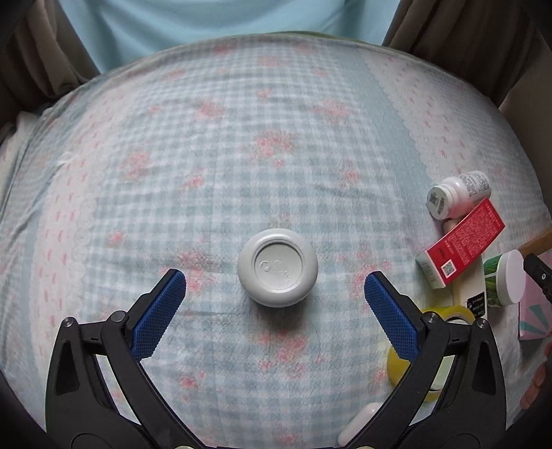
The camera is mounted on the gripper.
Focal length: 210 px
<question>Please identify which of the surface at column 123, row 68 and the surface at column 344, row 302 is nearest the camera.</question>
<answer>The surface at column 344, row 302.</answer>
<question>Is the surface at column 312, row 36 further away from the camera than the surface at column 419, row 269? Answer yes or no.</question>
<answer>Yes.</answer>
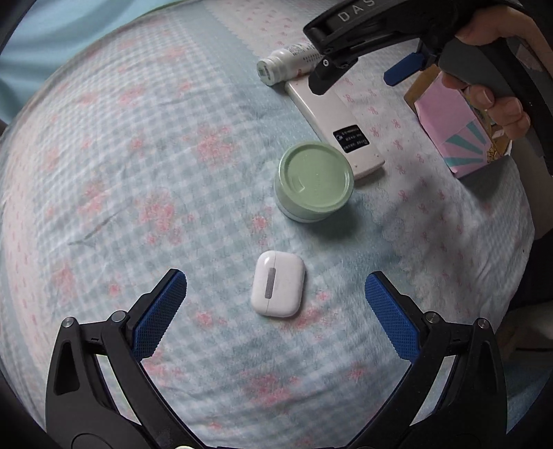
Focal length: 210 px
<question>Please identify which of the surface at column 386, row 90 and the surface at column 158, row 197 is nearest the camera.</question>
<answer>The surface at column 158, row 197.</answer>
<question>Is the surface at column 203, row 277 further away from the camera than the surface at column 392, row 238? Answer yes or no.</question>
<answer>No.</answer>
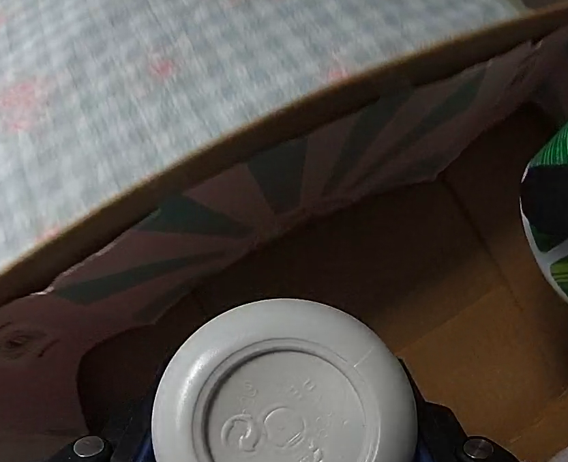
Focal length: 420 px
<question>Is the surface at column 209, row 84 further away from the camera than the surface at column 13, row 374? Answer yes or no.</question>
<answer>Yes.</answer>
